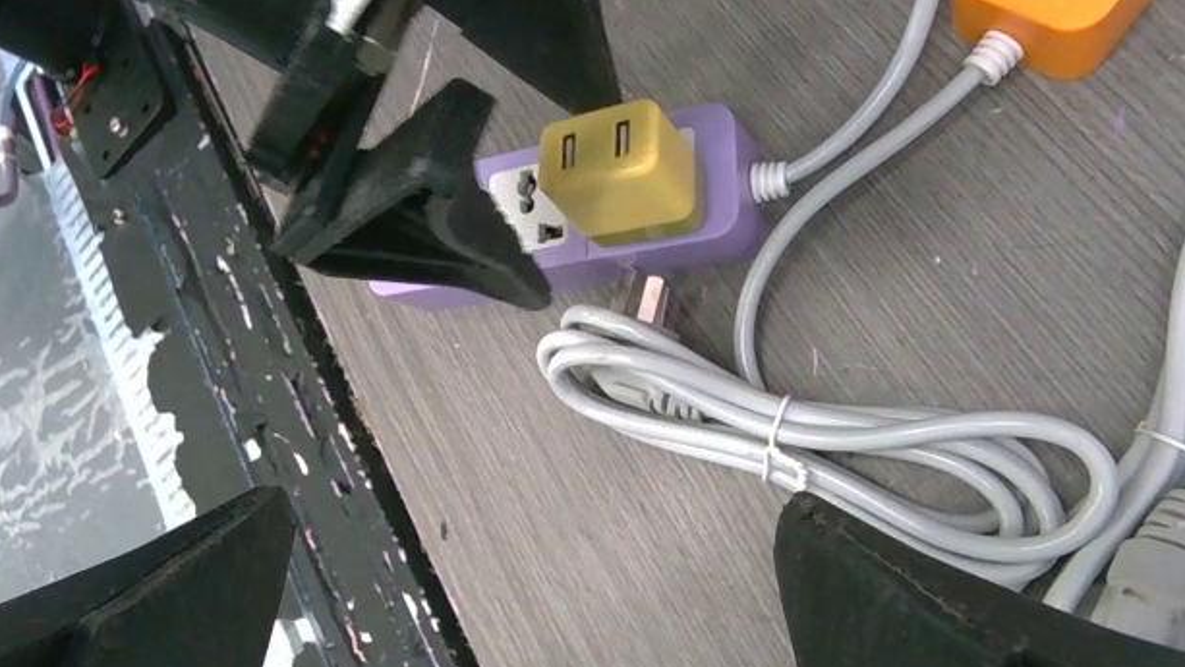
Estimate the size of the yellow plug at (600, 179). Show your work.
True size ~ 4.8 cm
Endpoints: (542, 191), (694, 161)
Size in the image = sqrt((694 - 542)**2 + (191 - 161)**2) = 155 px
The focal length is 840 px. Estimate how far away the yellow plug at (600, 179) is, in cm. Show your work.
Distance from the camera = focal length * true size / size in the image = 840 * 4.8 / 155 = 26.0 cm
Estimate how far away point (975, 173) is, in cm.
26.9
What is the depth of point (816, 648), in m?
0.127
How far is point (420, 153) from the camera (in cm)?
16.2
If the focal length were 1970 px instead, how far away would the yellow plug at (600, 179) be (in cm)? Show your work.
Distance from the camera = focal length * true size / size in the image = 1970 * 4.8 / 155 = 61.0 cm
